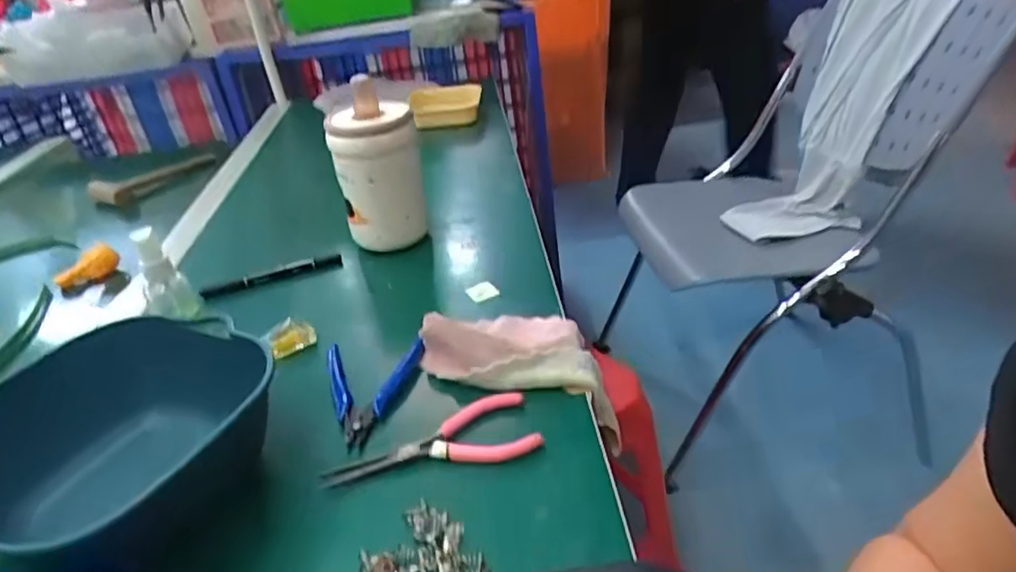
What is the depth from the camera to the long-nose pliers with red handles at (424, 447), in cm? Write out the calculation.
Opposite edges: (323, 483), (543, 437)
Physical span across the view ≈ 14.9 cm
Span in pixels = √((543 − 323)² + (483 − 437)²) = 225 px
Focal length ≈ 640 px
Distance from the camera = focal length × physical span ÷ span in pixels = 640 × 14.9 ÷ 225 = 42.4 cm
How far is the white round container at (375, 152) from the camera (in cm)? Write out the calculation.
Opposite edges: (357, 74), (398, 251)
Physical span across the view ≈ 18.3 cm
Span in pixels = √((398 − 357)² + (251 − 74)²) = 182 px
Distance from the camera = focal length × physical span ÷ span in pixels = 640 × 18.3 ÷ 182 = 64.4 cm
